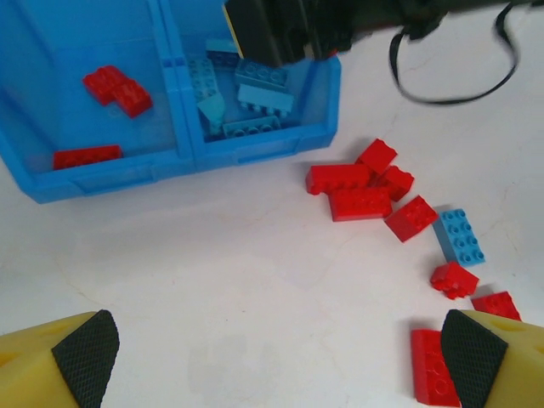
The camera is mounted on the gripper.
Work out how far the studded bright red plastic brick at (433, 384) is from the camera's viewpoint.
11.7 inches

Does the red lego at (416, 216) fit in 3 inches of space side to side?
yes

What would the red lego at (416, 216) measure tip to tip?
1.8 inches

Is the red lego at (416, 216) nearer to the camera than the blue tray, or the other way round?
the red lego

